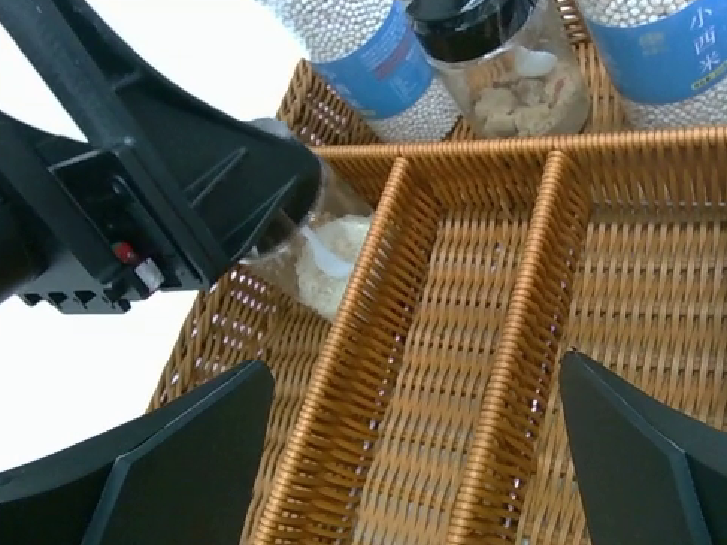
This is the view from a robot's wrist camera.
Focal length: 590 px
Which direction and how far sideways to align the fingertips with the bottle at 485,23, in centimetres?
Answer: right 2.8
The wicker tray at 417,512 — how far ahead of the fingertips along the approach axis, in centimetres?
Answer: 1.6
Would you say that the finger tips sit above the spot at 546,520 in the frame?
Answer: yes
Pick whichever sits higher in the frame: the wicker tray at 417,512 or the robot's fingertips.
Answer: the robot's fingertips
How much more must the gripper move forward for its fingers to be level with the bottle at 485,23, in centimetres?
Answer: 16.0
